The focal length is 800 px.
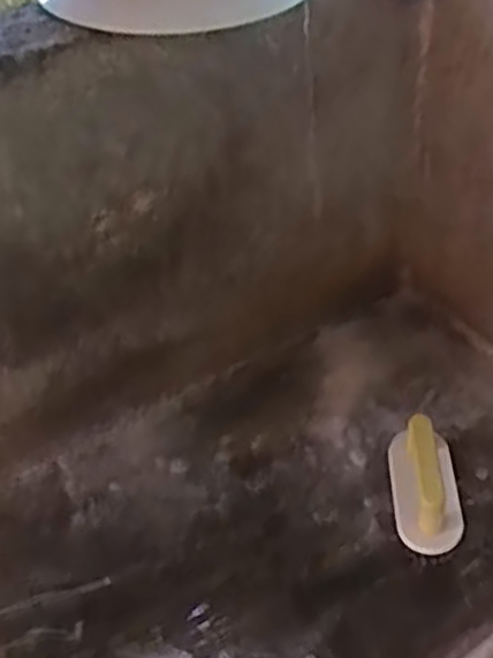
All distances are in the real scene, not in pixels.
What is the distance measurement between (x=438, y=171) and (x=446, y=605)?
18.10 inches

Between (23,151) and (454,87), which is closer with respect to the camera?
(23,151)

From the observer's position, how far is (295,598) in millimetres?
681

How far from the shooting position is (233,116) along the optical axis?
717 mm

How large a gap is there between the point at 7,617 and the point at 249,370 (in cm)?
35.8

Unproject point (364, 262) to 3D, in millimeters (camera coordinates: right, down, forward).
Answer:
(136, -76, 910)

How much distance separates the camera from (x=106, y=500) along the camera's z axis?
777mm

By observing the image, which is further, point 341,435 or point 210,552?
point 341,435

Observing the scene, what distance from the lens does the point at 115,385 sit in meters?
0.819

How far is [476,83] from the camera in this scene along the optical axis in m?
0.749

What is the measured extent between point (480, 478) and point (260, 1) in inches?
18.60

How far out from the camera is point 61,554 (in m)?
0.734

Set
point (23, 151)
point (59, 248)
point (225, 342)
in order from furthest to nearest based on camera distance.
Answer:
point (225, 342), point (59, 248), point (23, 151)

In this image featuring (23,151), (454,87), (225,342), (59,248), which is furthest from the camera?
(225,342)

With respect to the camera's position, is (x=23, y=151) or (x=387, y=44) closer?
(x=23, y=151)

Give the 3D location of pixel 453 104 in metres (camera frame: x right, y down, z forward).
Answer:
(0.207, -0.225, 0.793)

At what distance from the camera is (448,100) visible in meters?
0.795

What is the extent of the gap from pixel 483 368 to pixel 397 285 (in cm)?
15.4

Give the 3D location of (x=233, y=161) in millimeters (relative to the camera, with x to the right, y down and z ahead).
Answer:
(-11, -152, 742)

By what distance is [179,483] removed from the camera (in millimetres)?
790

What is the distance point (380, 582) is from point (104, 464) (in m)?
0.299

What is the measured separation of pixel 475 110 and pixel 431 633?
1.599 ft

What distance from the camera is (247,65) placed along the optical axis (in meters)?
0.689
